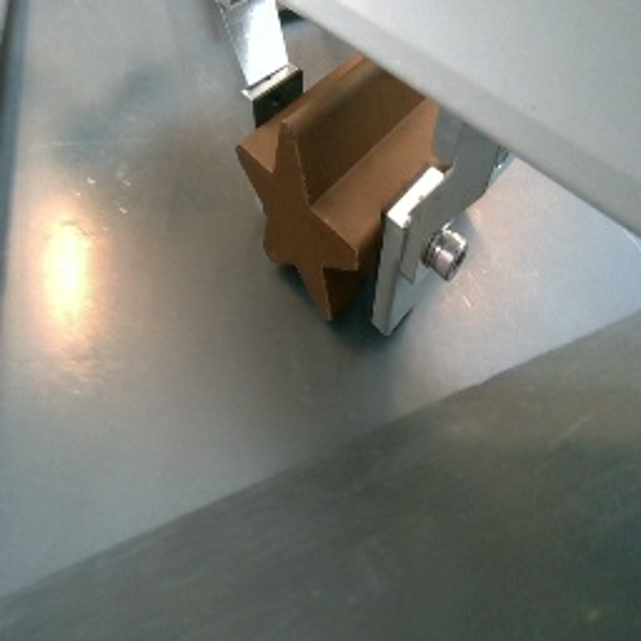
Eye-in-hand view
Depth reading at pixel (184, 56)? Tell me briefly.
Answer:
22.4 cm from the camera.
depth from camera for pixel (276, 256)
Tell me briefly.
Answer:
Roughly 14.4 cm from the viewpoint.
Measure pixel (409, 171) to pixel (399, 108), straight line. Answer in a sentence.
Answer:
It's about 2.3 cm.
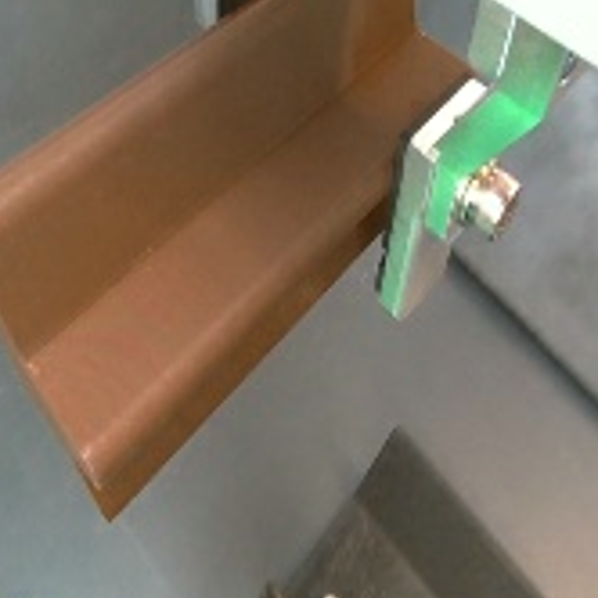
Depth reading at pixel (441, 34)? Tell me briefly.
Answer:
39.5 cm from the camera.
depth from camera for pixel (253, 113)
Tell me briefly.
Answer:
Roughly 11.9 cm from the viewpoint.
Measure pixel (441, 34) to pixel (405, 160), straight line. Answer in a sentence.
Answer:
It's about 31.9 cm.
